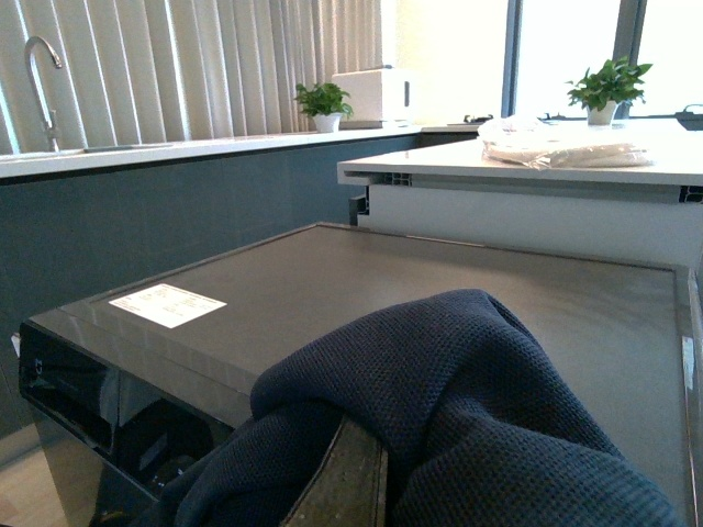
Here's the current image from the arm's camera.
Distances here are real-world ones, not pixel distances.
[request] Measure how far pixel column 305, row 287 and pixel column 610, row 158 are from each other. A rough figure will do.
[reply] 469 mm
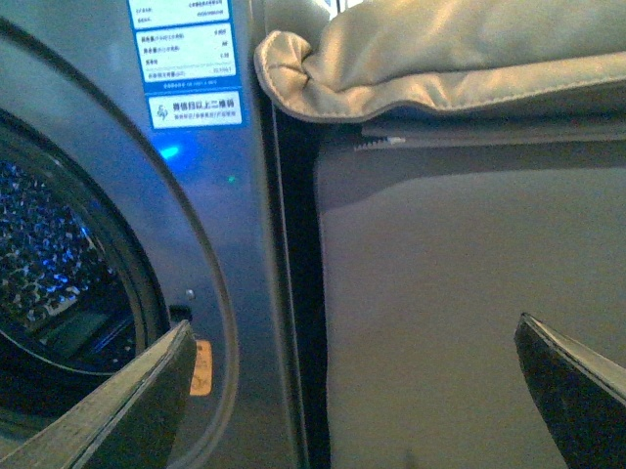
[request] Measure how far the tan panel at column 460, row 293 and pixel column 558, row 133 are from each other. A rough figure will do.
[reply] 125 mm
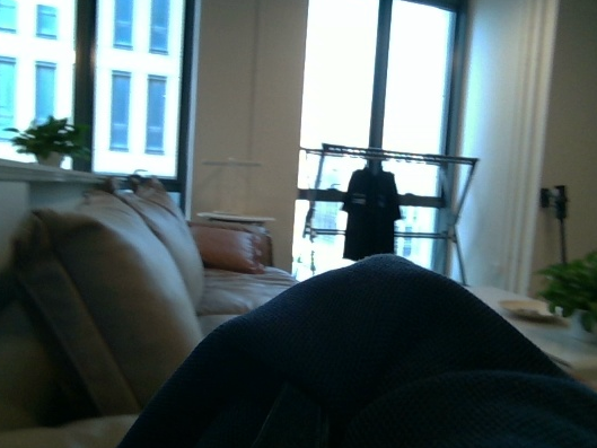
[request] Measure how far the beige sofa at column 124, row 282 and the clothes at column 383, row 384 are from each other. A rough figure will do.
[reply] 532 mm
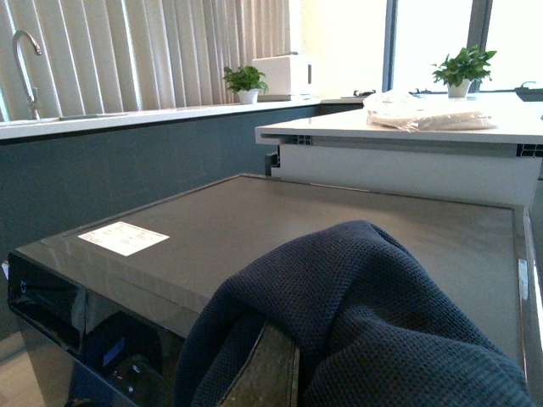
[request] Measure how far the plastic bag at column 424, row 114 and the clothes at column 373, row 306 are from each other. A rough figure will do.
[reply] 663 mm
